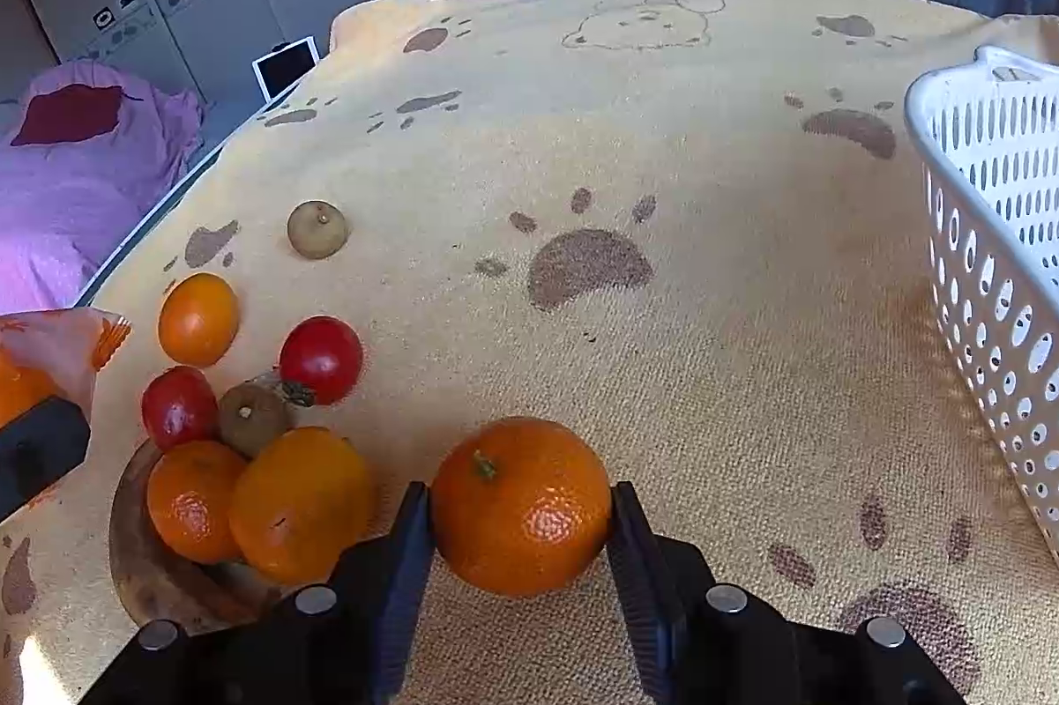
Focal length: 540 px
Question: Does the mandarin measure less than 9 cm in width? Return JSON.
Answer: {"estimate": true}

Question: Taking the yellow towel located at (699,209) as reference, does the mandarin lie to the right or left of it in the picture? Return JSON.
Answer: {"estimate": "left"}

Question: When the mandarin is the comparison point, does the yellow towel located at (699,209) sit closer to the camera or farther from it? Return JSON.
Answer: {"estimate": "farther"}

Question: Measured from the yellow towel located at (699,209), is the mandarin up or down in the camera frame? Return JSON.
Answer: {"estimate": "down"}

